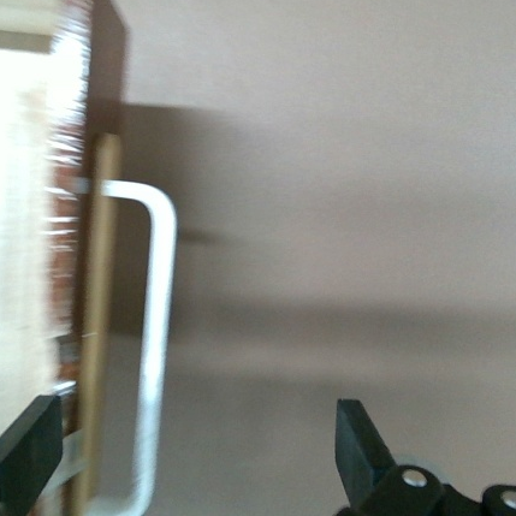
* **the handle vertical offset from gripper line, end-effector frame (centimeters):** up 6.9
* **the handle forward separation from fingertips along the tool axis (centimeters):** 5.6
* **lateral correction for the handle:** left
